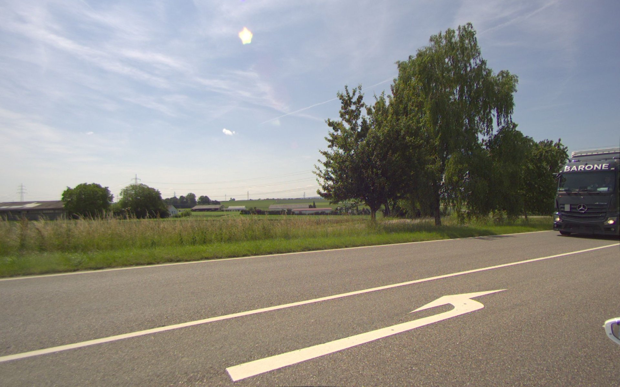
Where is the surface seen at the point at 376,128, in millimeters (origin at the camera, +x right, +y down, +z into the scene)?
(3417, -3423, 16863)

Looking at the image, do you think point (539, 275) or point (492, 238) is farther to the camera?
point (492, 238)

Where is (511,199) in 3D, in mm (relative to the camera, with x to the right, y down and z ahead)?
(14332, 251, 22851)

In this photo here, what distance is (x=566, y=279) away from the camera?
5981mm

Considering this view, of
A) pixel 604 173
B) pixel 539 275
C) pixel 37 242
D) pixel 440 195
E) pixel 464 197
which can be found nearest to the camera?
pixel 539 275

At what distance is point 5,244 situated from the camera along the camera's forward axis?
7788mm

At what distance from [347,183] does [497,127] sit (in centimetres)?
1414

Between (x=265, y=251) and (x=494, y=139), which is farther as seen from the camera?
(x=494, y=139)

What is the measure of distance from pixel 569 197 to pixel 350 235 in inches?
450

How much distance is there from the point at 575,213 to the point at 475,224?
167 inches

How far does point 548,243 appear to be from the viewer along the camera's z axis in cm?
1106

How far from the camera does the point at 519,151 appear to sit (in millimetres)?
22000

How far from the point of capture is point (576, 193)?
48.4ft

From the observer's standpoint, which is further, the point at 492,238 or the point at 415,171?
the point at 415,171

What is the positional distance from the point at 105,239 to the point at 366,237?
310 inches

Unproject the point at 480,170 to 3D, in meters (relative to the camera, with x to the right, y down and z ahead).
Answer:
(11.61, -1.70, 21.97)

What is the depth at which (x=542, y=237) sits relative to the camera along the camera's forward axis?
12.6 metres

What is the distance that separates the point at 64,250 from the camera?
788 centimetres

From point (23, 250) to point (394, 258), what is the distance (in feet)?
28.9

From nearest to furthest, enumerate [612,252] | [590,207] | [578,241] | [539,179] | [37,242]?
[37,242]
[612,252]
[578,241]
[590,207]
[539,179]

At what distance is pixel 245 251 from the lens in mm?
8567

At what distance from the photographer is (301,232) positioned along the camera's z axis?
1211 cm

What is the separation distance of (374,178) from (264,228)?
7.00m
